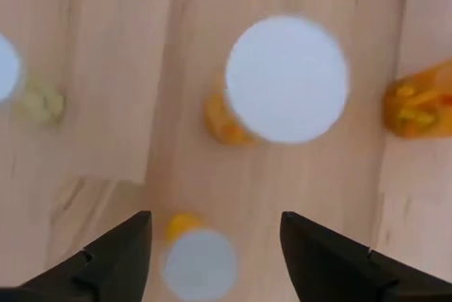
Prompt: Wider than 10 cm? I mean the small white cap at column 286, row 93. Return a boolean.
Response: False

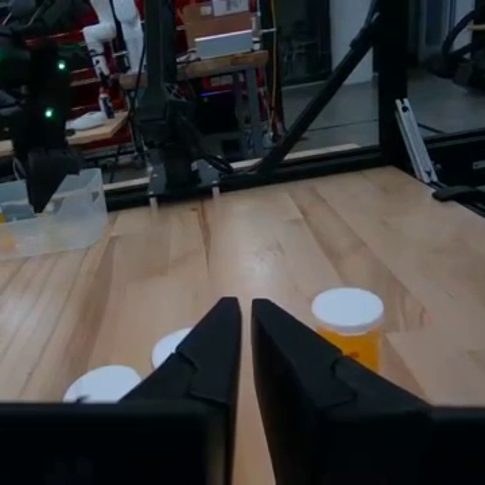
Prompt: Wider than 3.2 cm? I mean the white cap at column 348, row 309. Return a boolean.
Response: True

